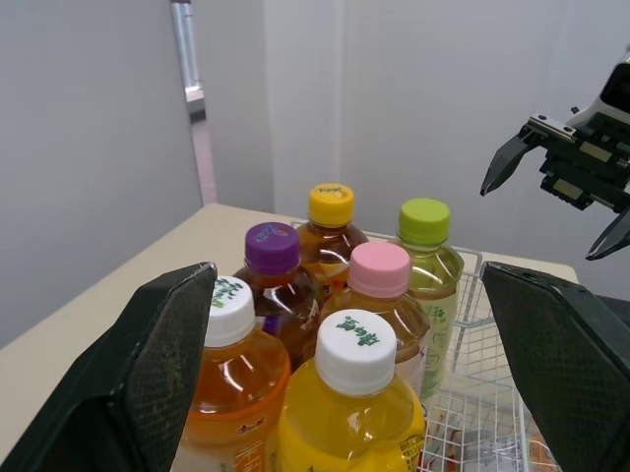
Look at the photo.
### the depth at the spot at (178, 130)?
882 mm

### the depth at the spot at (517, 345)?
84 mm

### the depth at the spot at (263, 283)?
225 mm

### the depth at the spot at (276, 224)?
229 mm

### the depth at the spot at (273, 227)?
225 mm

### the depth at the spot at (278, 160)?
966 mm

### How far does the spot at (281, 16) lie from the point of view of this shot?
843 mm

